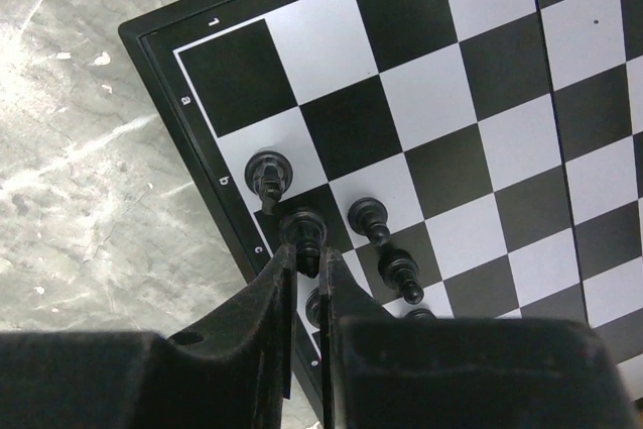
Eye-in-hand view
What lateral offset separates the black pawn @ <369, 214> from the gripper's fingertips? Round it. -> Right: 2 centimetres.
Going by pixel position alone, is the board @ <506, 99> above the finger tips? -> Yes.
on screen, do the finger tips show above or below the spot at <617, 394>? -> Above.
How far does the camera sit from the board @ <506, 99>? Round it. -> 17 centimetres.
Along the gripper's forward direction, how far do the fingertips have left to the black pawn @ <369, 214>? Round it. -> 3 centimetres.
